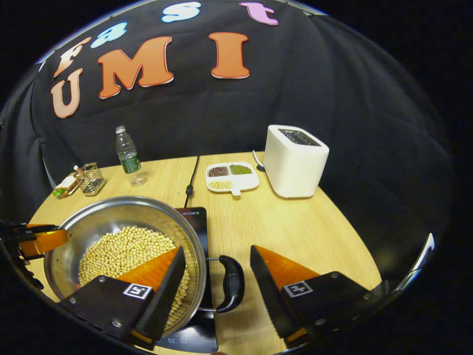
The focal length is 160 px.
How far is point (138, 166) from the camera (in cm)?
47.9
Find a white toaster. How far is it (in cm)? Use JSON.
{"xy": [296, 159], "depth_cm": 29.5}
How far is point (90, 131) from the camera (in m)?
0.589
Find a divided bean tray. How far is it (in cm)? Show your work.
Pixel: (231, 177)
Edge pixels: (205, 180), (258, 177)
Size in the image = sqrt((258 - 205)^2 + (180 - 177)^2) = 53 px
True size ≈ 15.4 cm
Depth = focal length * true size / size in the image = 160 * 15.4 / 53 = 46.5 cm
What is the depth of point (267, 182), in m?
0.444
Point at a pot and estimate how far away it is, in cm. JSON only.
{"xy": [116, 219], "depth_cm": 22.7}
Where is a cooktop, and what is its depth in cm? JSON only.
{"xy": [196, 219], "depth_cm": 29.3}
